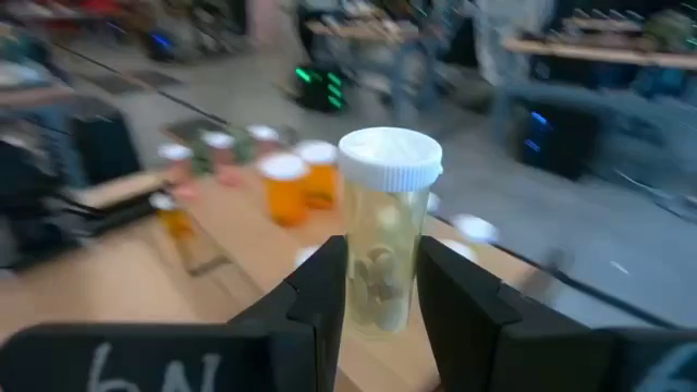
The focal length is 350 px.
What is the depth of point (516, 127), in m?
3.321
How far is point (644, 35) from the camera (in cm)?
256.4
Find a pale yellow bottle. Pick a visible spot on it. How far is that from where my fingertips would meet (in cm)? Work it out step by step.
Where the fingertips would meet: at (382, 253), depth ≈ 10.9 cm
Pale yellow bottle: at (383, 222), depth ≈ 9.9 cm
Forward = object depth - fingertip depth = 9.9 - 10.9 = -1.0 cm
Right of the fingertips ≈ -0.1 cm
Down from the fingertips ≈ -1.0 cm
Total distance = √(forward² + right² + down²) = √((-1.0)² + (-0.1)² + (-1.0)²) = 1.4 cm
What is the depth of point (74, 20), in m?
5.504
